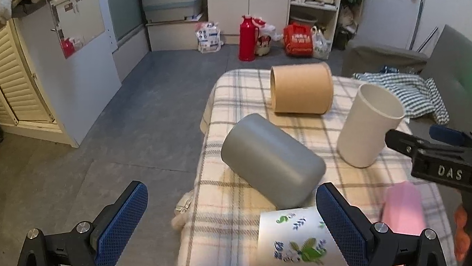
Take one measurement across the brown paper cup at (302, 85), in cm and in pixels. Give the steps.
Actual size ≈ 7.6 cm
Edges: (302, 64), (302, 113)
Size in the image = 113 - 64 = 49 px
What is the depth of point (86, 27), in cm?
87.7
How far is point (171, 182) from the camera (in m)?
0.814
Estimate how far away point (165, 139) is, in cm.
99.0
